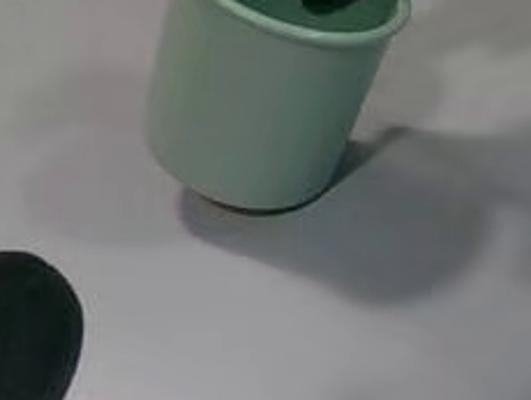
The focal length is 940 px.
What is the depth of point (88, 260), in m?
0.336
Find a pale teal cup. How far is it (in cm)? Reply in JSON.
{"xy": [262, 82], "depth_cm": 30.1}
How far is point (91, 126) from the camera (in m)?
0.395
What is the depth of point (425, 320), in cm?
30.1
